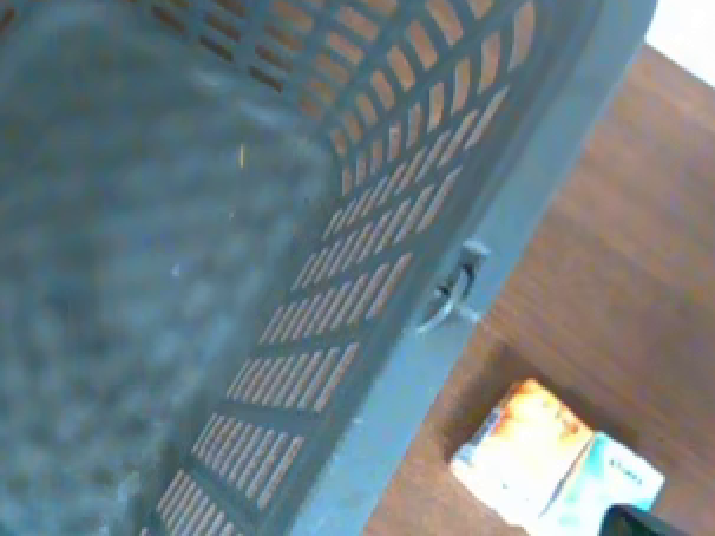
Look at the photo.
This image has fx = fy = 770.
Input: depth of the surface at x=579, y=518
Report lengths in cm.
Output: roughly 49.4 cm
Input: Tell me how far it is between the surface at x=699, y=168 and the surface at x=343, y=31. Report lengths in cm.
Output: roughly 32.5 cm
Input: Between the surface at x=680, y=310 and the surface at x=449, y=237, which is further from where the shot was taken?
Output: the surface at x=680, y=310
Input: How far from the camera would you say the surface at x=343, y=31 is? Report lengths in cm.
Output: roughly 38.8 cm
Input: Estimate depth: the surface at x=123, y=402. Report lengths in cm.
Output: roughly 44.1 cm
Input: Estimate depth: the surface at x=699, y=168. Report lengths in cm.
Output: roughly 59.4 cm
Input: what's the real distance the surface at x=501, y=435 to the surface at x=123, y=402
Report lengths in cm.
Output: roughly 23.4 cm
